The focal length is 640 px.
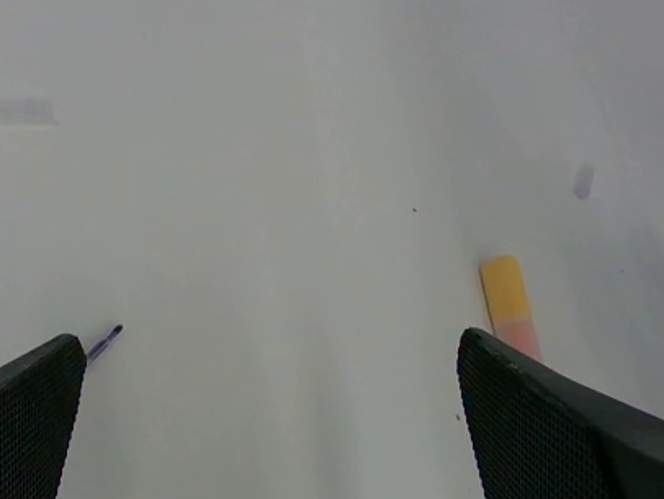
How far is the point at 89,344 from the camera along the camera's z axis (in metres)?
0.309

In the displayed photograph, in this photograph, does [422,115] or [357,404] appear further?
[422,115]

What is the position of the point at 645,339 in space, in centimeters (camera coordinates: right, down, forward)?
(21.4, 6.2, 45.8)

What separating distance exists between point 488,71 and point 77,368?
0.461 metres

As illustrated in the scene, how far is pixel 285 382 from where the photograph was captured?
1.120 feet

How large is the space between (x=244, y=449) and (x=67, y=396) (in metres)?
0.196

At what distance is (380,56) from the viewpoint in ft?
1.604

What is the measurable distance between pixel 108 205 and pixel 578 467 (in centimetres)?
30.5

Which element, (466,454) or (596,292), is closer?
(466,454)

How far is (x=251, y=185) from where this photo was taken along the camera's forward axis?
0.391 meters

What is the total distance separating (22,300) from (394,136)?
0.269 metres

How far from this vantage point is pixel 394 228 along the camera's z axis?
41.8cm

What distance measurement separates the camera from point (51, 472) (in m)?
0.123

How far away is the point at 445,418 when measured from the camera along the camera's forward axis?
37.0 centimetres

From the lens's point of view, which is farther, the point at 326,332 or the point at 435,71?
the point at 435,71

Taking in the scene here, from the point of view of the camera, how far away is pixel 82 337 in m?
0.309

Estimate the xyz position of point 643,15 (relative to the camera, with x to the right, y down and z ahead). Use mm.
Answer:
(306, -231, 665)
